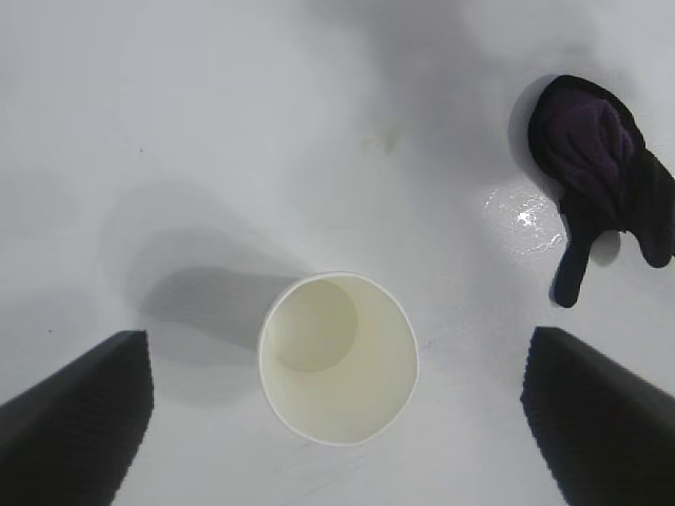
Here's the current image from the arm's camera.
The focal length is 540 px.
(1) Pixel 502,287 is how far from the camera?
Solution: Looks like 32 centimetres.
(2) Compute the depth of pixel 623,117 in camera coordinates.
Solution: About 32 centimetres from the camera.
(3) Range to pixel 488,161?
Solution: It's about 31 centimetres away.
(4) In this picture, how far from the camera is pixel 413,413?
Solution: 32 centimetres from the camera.
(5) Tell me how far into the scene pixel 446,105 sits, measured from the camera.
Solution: Close to 30 centimetres.
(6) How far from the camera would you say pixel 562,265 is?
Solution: Around 33 centimetres.
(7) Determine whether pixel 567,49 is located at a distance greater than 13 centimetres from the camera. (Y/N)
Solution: Y.
